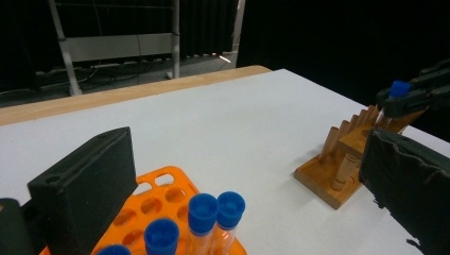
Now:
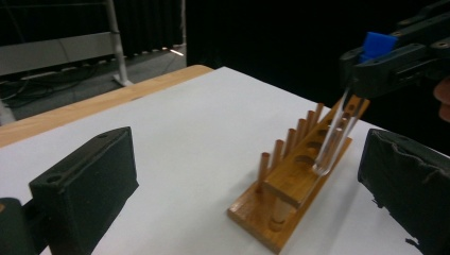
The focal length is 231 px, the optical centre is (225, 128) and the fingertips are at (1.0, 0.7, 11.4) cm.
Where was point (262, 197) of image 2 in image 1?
[324, 166]
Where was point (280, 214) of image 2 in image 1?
[343, 175]
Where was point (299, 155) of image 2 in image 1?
[365, 130]
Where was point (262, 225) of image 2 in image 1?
[325, 184]
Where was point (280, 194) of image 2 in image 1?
[352, 151]
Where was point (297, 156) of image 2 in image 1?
[363, 130]
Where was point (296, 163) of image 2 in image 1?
[363, 134]
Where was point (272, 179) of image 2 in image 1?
[345, 139]
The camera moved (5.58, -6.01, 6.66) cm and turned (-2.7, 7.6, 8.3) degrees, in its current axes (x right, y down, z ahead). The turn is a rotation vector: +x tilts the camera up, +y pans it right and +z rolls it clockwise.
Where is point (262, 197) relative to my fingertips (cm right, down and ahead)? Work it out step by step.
Same point in image 1: (324, 166)
Lens distortion: small
Corrected for the turn = (324, 166) rotated by (2.7, -7.6, -8.3) degrees = (293, 142)
Disparity in y = 142 - 197 = -55 px
Pixels from centre = 142 - 128 = 14 px
Depth = (focal length · move down - pixels from centre · move ahead) / disparity = (231 · (-6.01) - 14 · 6.66) / (-55) = (-1388.31 - 93.24) / (-55) = -1481.55 / (-55) = 26.9 cm
Right of the camera = (x - centre x) · depth / focal length = (262 - 225) · 26.9 / 231 = 4.3 cm
Down from the camera = (y - centre y) · depth / focal length = (197 - 128) · 26.9 / 231 = 8.0 cm
From the fingertips = (right, down, depth) - fingertips = (4.3, 8.0, 26.9) - (1.0, 0.7, 11.4) = (3.3, 7.3, 15.5) cm
Between the fingers? no
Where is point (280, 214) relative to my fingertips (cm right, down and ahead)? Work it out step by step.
Same point in image 1: (343, 175)
Lens distortion: small
Corrected for the turn = (343, 175) rotated by (2.7, -7.6, -8.3) degrees = (310, 147)
Disparity in y = 147 - 214 = -67 px
Pixels from centre = 147 - 128 = 19 px
Depth = (focal length · move down - pixels from centre · move ahead) / disparity = (231 · (-6.01) - 19 · 6.66) / (-67) = (-1388.31 - 126.54) / (-67) = -1514.85 / (-67) = 22.6 cm
Right of the camera = (x - centre x) · depth / focal length = (280 - 225) · 22.6 / 231 = 5.4 cm
Down from the camera = (y - centre y) · depth / focal length = (214 - 128) · 22.6 / 231 = 8.4 cm
From the fingertips = (right, down, depth) - fingertips = (5.4, 8.4, 22.6) - (1.0, 0.7, 11.4) = (4.4, 7.7, 11.2) cm
Between the fingers? no
